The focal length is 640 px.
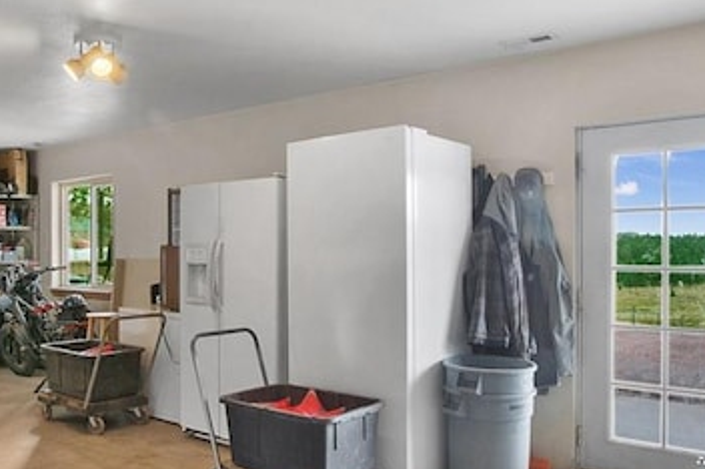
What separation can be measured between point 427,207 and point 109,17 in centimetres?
196

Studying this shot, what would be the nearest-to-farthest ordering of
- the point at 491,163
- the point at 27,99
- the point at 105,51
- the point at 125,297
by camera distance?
the point at 105,51 < the point at 491,163 < the point at 27,99 < the point at 125,297

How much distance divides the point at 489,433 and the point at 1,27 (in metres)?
3.42

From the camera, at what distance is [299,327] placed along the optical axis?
381 cm

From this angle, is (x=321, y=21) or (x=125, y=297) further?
(x=125, y=297)

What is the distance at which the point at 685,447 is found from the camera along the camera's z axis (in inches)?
140

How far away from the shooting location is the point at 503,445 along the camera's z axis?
3.35m

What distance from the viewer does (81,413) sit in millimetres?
4801

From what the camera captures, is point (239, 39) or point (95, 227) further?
point (95, 227)

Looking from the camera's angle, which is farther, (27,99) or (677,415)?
(27,99)

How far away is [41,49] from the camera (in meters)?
3.80

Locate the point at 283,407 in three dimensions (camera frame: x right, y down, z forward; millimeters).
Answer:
(-397, 986, 3541)

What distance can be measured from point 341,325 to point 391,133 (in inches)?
43.5

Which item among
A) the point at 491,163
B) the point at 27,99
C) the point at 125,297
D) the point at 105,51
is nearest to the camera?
the point at 105,51

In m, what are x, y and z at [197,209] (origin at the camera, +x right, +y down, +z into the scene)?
(-1.14, -0.18, 4.62)

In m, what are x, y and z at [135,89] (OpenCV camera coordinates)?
(-1.64, -1.08, 4.78)

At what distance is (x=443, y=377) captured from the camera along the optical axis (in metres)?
3.62

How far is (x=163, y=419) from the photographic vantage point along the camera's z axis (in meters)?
4.89

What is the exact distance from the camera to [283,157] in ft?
17.2

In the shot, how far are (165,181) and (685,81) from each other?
4402 millimetres

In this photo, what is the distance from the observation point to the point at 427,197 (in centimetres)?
360

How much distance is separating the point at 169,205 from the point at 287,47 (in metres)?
2.62

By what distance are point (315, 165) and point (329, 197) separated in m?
0.22
